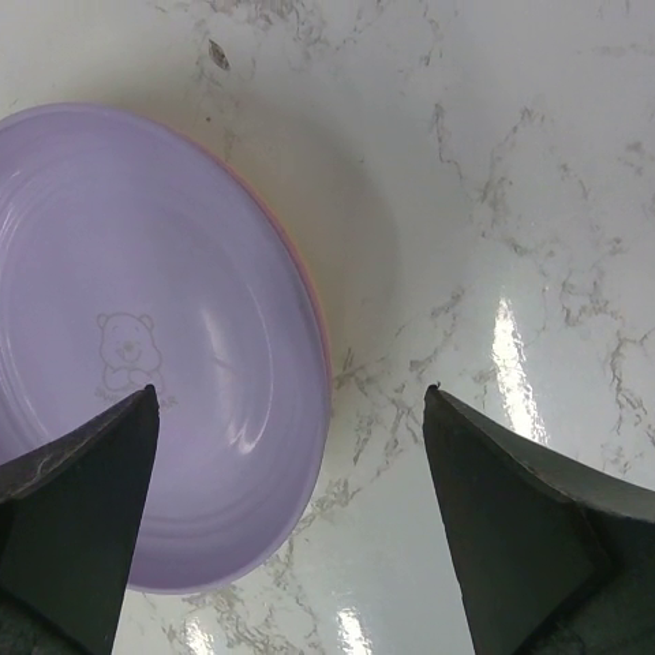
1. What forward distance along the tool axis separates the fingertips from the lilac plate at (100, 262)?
100 mm
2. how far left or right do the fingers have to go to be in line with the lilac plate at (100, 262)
Left by 87 mm
